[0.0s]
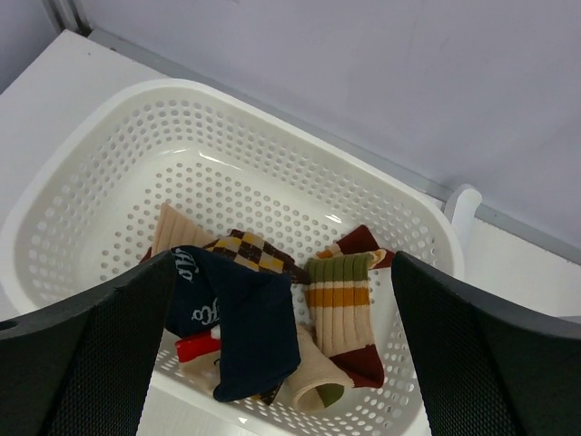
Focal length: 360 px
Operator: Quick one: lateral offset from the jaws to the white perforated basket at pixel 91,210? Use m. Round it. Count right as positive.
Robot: -0.18
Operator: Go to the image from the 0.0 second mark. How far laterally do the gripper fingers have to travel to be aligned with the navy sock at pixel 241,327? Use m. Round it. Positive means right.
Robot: -0.03
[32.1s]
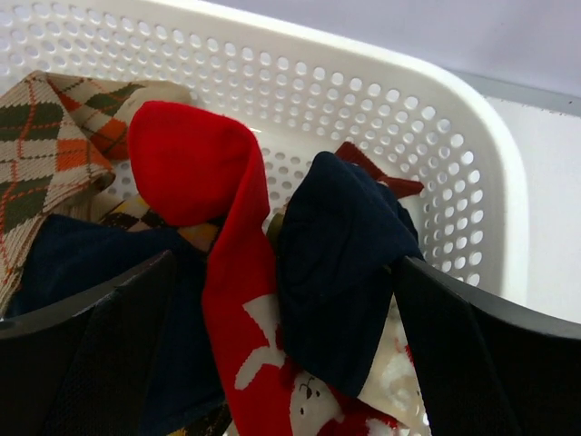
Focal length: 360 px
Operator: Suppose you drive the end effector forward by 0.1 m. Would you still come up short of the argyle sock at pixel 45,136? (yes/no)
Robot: No
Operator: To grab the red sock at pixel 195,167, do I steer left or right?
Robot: left
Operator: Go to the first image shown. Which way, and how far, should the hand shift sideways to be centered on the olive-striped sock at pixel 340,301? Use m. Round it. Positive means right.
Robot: 0.05
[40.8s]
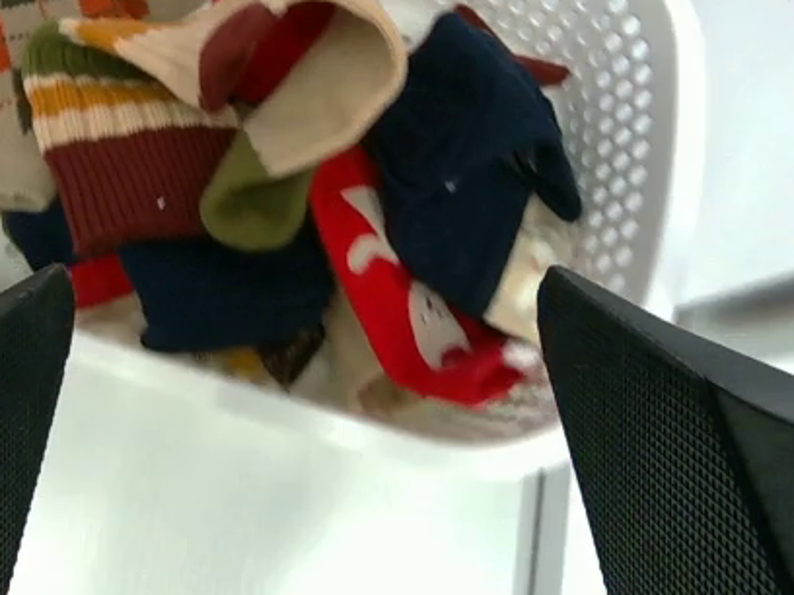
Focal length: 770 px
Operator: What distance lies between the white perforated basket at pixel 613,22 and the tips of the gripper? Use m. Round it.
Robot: 0.24
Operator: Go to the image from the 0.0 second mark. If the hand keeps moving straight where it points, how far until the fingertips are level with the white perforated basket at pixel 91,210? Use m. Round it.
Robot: 0.14
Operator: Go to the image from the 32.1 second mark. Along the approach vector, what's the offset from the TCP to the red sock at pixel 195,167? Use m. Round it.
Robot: 0.05
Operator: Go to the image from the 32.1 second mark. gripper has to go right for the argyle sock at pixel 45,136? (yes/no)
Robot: No
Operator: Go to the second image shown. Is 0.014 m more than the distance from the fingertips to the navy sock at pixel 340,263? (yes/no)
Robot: No
